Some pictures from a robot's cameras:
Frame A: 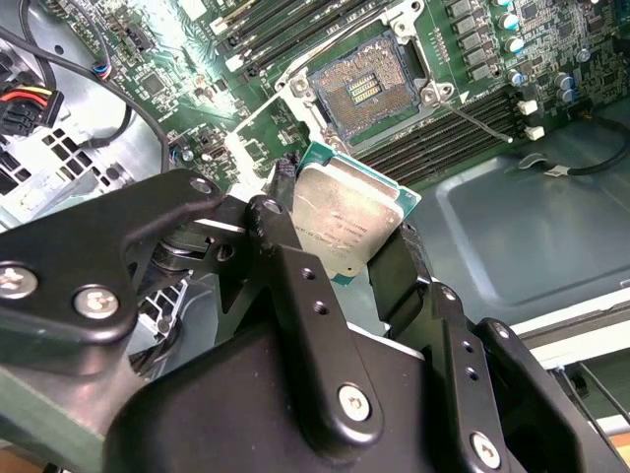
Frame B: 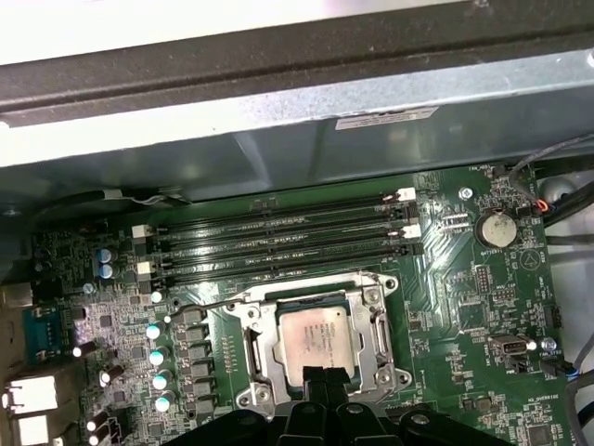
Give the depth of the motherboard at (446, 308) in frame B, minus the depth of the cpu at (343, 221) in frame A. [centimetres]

6.5

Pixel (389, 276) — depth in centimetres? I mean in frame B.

21.4

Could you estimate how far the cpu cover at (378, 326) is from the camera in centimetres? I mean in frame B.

20.8

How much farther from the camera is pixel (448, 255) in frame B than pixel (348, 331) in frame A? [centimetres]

13.9

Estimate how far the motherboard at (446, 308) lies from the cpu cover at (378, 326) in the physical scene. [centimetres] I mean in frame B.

4.4

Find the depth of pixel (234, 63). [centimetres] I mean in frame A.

23.4

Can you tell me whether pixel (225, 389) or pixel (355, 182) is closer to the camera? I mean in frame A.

pixel (225, 389)

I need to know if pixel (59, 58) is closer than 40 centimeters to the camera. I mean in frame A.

yes

